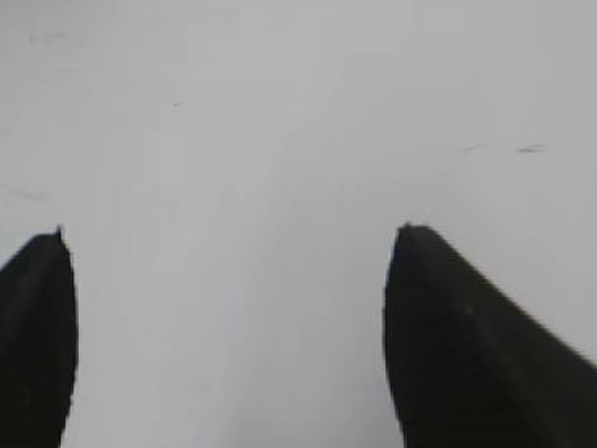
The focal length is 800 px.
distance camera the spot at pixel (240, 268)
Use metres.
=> Approximately 0.358 m.
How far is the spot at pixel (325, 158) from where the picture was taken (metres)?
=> 0.385 m.
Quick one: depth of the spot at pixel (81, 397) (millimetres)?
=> The depth is 331 mm.
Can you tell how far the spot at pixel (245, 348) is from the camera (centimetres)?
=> Approximately 34.3 cm.
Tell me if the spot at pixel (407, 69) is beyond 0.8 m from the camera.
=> No
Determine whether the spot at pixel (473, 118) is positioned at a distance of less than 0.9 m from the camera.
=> Yes
